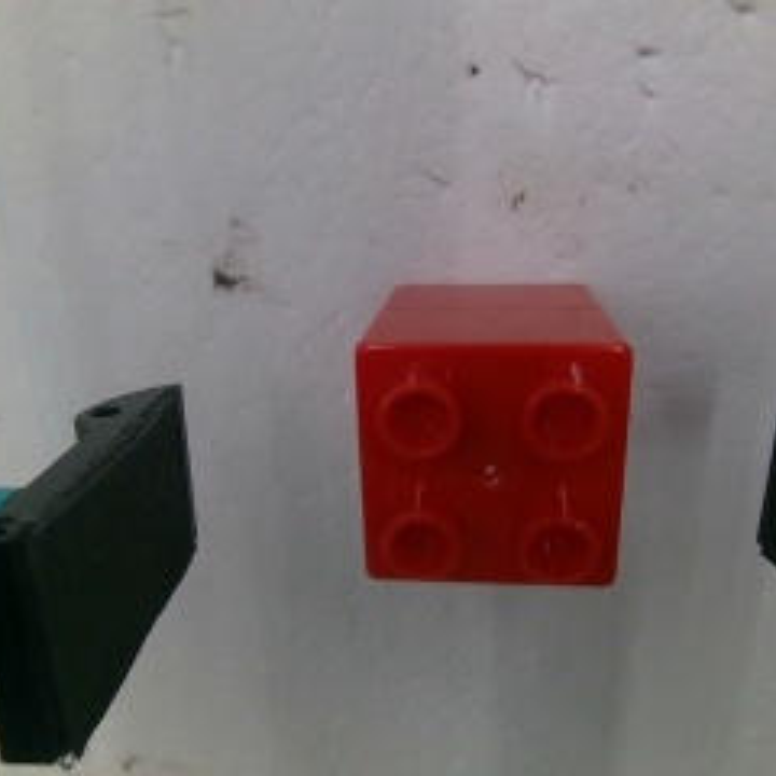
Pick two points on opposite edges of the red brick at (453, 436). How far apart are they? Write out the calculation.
Actual size: about 3.0 cm
Edges: (360, 436), (625, 436)
Size in pixels = 625 - 360 = 265 px
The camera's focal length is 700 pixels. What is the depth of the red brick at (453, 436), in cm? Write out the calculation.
Depth = focal length * actual size / size in pixels = 700 * 3.0 / 265 = 7.9 cm
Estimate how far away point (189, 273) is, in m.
0.117
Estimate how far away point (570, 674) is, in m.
0.134
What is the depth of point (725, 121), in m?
0.103
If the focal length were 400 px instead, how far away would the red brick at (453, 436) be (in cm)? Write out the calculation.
Depth = focal length * actual size / size in pixels = 400 * 3.0 / 265 = 4.5 cm
